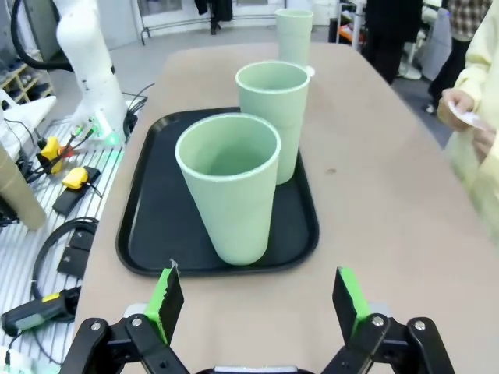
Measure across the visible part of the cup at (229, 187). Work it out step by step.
True size ~ 7.5 cm
Edge pixels: (185, 182), (273, 193)
Apparent size = sqrt((273 - 185)**2 + (193 - 182)**2) = 89 px
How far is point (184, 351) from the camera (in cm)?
26.4
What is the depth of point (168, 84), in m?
0.649
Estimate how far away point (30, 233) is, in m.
0.549
